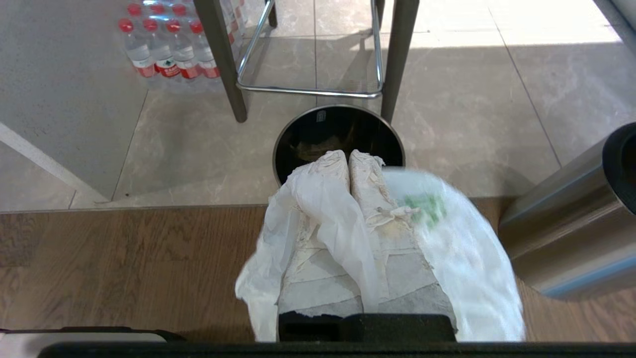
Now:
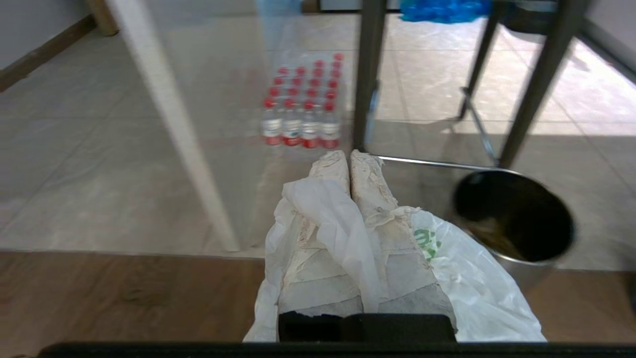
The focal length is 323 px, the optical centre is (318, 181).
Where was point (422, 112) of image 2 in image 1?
[332, 24]
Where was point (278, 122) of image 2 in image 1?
[145, 49]
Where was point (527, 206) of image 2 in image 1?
[377, 145]
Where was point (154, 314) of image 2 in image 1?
[15, 275]
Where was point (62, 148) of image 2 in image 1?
out of view
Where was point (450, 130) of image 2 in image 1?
[360, 46]
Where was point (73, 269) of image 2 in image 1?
out of view
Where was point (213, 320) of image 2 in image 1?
[80, 275]
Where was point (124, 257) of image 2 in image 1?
out of view
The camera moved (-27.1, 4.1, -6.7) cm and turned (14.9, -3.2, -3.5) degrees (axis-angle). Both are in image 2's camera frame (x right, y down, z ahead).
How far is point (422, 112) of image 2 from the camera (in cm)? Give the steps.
Same point in image 1: (332, 24)
Lens distortion: small
With the camera's turn undone = (332, 24) rotated by (-14.9, 3.2, 3.5) degrees = (355, 119)
Disparity in x = 355 - 422 = -67 px
Pixels from centre = 355 - 318 = 37 px
Depth = (focal length × move right - pixels from centre × move ahead) / disparity = (323 × (-27.1) - 37 × (-6.7)) / (-67) = (-8753.3 - (-247.9)) / (-67) = -8505.4 / (-67) = 126.9 cm
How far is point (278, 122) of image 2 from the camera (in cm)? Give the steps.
Same point in image 1: (145, 49)
Lens distortion: small
With the camera's turn undone = (145, 49) rotated by (-14.9, 3.2, 3.5) degrees = (184, 133)
Disparity in x = 184 - 278 = -94 px
Pixels from centre = 184 - 318 = -134 px
Depth = (focal length × move right - pixels from centre × move ahead) / disparity = (323 × (-27.1) - (-134) × (-6.7)) / (-94) = (-8753.3 - 897.8) / (-94) = -9651.1 / (-94) = 102.7 cm
